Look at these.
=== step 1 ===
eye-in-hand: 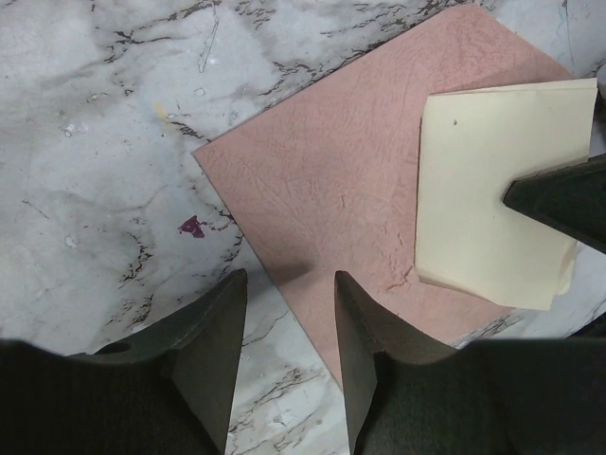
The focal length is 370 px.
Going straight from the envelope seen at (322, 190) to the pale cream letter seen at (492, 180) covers 85 mm.
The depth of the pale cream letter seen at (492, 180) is 174 mm.
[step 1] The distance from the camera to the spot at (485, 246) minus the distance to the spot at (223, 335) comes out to 82 mm.
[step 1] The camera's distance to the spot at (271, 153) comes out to 137 mm.
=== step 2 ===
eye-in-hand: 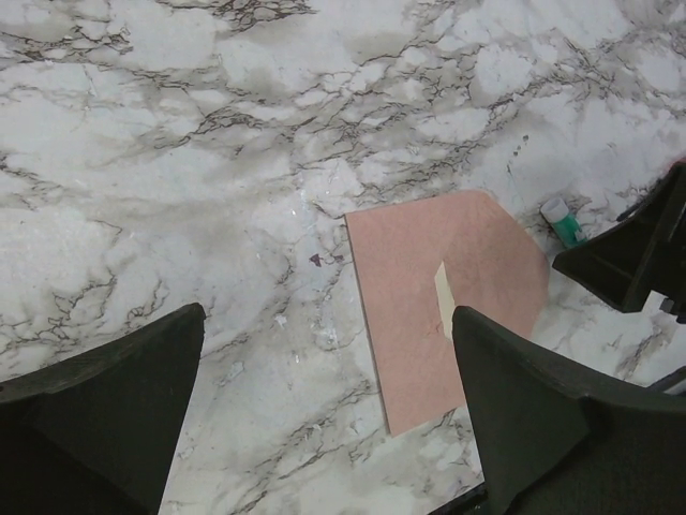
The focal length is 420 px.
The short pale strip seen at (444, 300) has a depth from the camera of 324 mm.
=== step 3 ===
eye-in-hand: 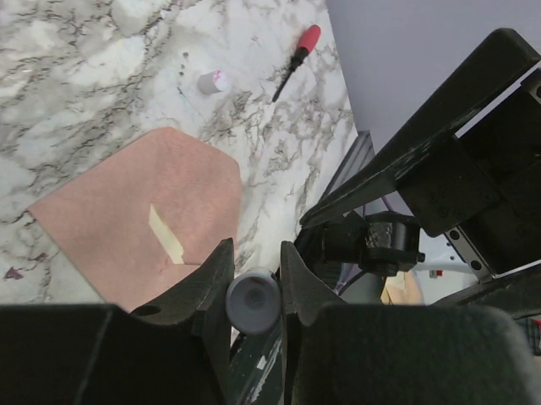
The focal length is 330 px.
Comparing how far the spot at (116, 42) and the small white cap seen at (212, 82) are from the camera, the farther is the small white cap seen at (212, 82).
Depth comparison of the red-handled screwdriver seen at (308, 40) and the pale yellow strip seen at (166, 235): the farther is the red-handled screwdriver.
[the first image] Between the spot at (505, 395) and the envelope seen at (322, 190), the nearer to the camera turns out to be the spot at (505, 395).
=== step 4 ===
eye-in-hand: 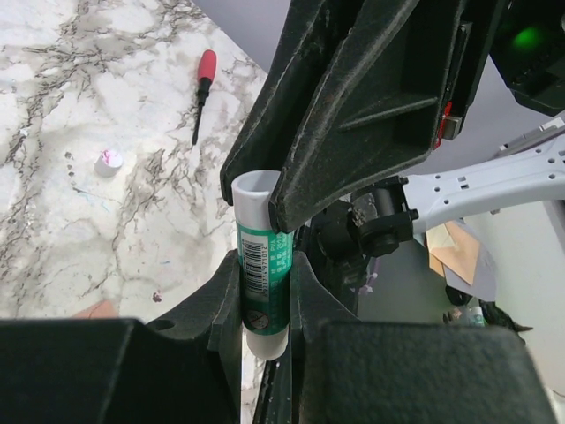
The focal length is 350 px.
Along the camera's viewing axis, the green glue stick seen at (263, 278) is 119 mm out.
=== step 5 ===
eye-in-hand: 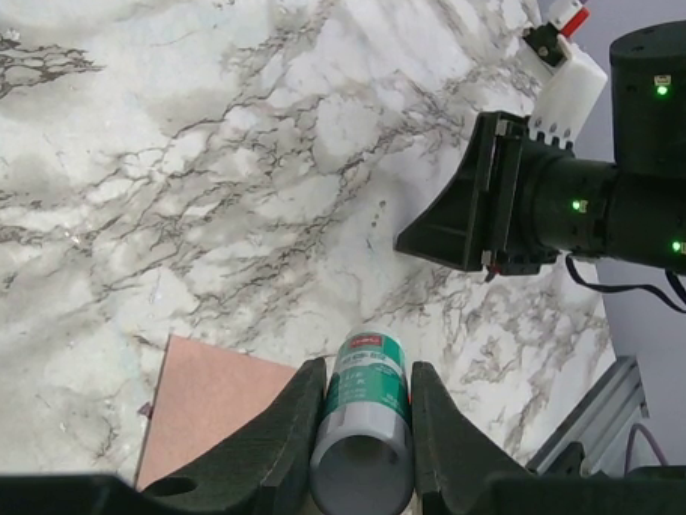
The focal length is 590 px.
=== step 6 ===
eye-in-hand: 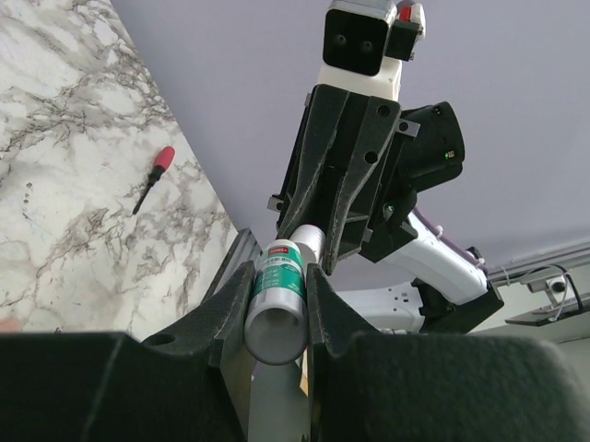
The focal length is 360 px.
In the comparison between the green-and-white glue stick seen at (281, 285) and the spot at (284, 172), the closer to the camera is the green-and-white glue stick seen at (281, 285).
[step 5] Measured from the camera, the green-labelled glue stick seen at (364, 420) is 98 mm away.
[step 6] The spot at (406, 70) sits 647 mm from the camera.
